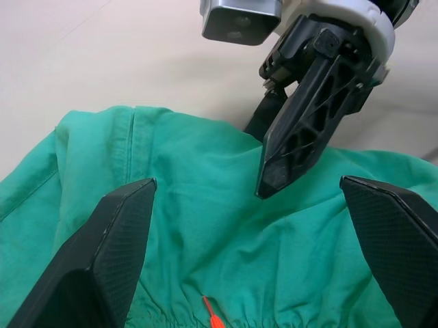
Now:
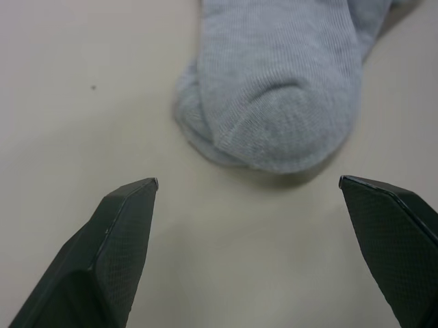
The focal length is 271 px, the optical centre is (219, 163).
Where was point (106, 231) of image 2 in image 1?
on the gripper
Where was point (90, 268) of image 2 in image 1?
on the gripper
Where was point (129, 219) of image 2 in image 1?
on the gripper
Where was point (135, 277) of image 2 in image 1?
on the gripper
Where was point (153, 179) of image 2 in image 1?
on the gripper
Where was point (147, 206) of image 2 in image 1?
on the gripper
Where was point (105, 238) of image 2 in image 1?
on the gripper
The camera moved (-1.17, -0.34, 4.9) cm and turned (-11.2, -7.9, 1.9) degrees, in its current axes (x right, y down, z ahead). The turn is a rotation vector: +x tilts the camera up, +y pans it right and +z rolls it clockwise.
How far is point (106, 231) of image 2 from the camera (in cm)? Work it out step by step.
Match in image 1: it moves with the camera, so can't triangulate
Depth by eye ≈ 6.3 cm
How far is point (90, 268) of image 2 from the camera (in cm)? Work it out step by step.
Match in image 1: it moves with the camera, so can't triangulate
Depth by eye ≈ 5.6 cm
